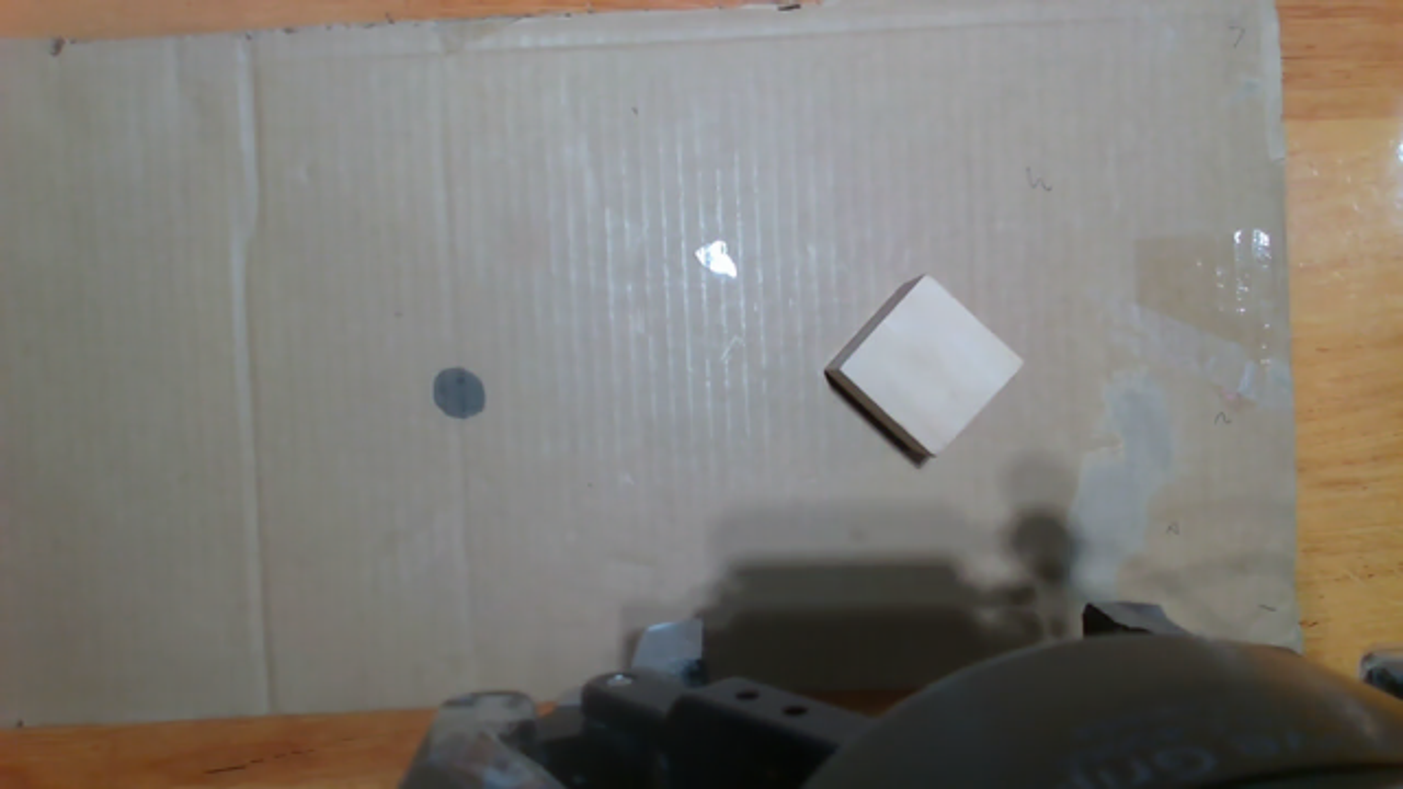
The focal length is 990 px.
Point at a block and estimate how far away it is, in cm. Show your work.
Location: (924, 369)
Endpoints: (876, 419), (972, 313)
Size in pixels = √((972 - 876)² + (419 - 313)²) = 143 px
True size ≈ 5.3 cm
Depth = focal length · true size / size in pixels = 990 · 5.3 / 143 = 36.7 cm
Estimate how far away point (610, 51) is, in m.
0.418
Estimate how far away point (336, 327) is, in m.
0.421
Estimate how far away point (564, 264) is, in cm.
42.0
